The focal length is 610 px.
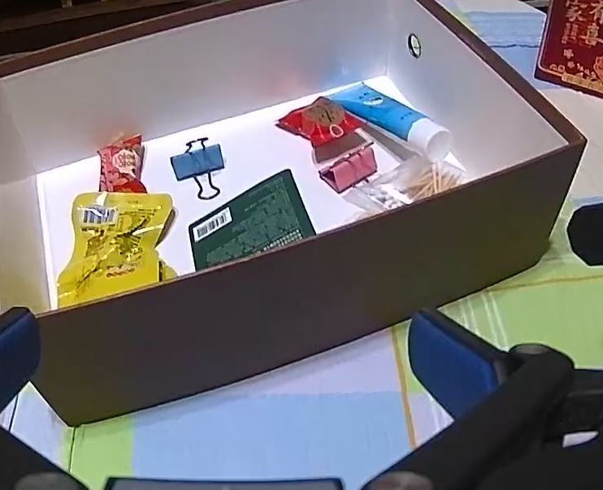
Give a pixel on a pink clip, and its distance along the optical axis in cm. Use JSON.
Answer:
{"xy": [349, 166], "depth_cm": 46.2}

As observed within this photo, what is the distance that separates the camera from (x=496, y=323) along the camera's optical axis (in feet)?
1.284

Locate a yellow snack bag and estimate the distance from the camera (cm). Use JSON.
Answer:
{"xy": [119, 248], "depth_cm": 41.1}

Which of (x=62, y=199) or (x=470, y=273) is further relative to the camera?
(x=62, y=199)

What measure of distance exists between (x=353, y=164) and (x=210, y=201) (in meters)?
0.113

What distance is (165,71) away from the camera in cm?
46.0

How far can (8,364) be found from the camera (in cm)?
10.5

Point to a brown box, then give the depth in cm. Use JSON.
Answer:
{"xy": [301, 292], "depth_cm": 31.6}

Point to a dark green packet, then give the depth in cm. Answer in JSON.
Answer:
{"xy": [252, 219], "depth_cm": 41.8}

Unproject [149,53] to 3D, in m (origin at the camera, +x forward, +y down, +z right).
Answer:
(0.441, -0.147, -0.116)

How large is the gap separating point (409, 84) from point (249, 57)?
0.144m

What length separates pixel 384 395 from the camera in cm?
36.4

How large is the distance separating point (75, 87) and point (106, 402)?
24.8 centimetres

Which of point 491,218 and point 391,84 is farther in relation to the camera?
point 391,84

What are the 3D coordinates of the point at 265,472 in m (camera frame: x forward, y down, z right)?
(0.334, 0.132, -0.018)

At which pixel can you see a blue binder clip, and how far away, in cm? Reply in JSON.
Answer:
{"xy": [199, 166], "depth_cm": 47.7}

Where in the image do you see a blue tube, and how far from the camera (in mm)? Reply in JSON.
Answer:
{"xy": [390, 117], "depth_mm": 471}

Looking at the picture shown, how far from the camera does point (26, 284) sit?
351 millimetres

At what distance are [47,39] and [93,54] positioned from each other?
73.60 inches

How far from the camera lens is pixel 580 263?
16.42 inches

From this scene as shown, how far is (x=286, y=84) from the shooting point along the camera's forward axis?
0.518 metres

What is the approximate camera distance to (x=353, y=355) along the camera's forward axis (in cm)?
38.1

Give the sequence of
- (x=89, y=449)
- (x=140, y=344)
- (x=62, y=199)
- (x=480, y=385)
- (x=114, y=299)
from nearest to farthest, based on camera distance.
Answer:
(x=480, y=385) < (x=114, y=299) < (x=140, y=344) < (x=89, y=449) < (x=62, y=199)
